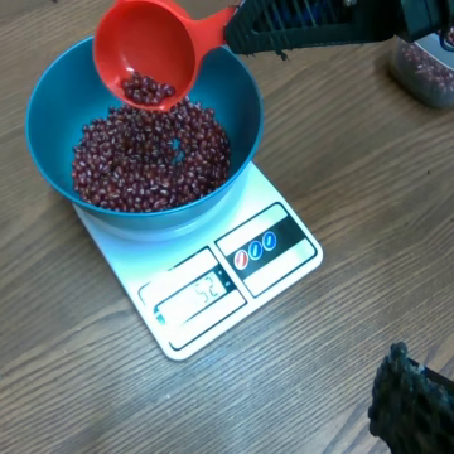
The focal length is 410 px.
How far forward must the end effector still travel before its fingertips come level with the orange scoop? A rough figure will do. Use a full sentence. Along where the gripper points, the separation between its tips and the orange scoop is 8 inches.
gripper to the blue bowl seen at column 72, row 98 move?? left right up down fwd back
A rough figure will do. Use a full sentence. To land the fingertips on the blue bowl, translate the gripper 4 inches left, 1 inch up and 11 inches forward.
Going 20 inches along the direction the fingers point: short of the white scale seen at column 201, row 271 still? (yes/no) no
Does the ray from the fingers go within 1.1 inches of the orange scoop? (yes/no) no
With respect to the gripper, is the white scale located on the left or on the right? Use a full sentence. Relative to the gripper, the white scale is on the right.
